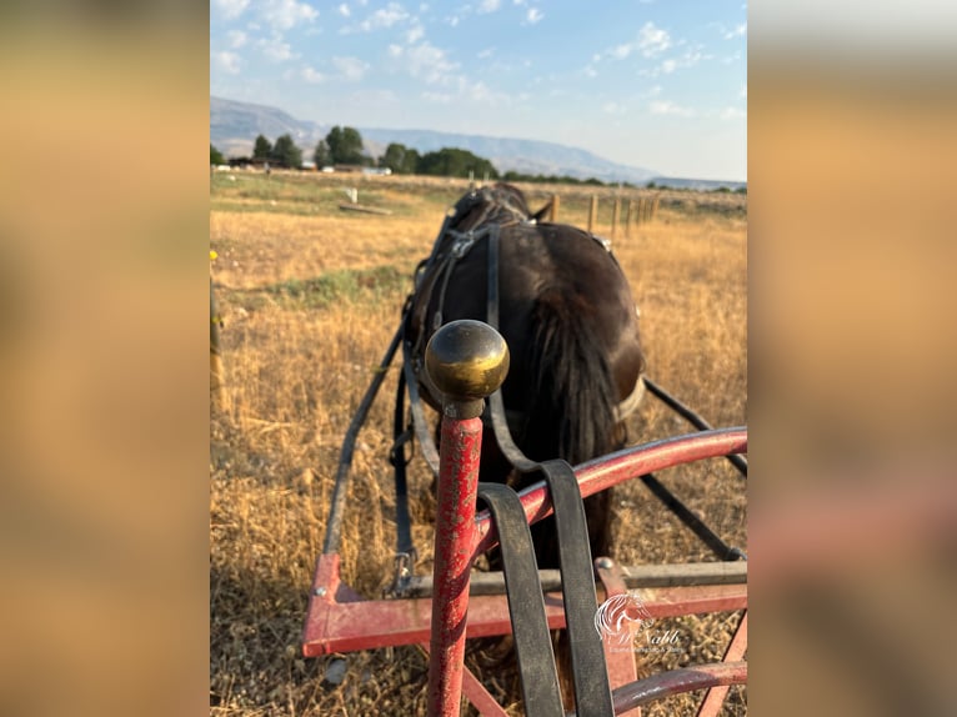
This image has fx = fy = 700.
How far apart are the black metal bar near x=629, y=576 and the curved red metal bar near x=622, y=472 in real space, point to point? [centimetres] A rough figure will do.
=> about 29cm
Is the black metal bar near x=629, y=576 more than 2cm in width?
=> yes
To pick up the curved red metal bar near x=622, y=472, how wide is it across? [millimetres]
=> about 31mm
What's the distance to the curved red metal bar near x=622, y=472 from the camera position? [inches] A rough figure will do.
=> about 32in
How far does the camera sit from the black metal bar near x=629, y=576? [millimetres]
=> about 1017mm
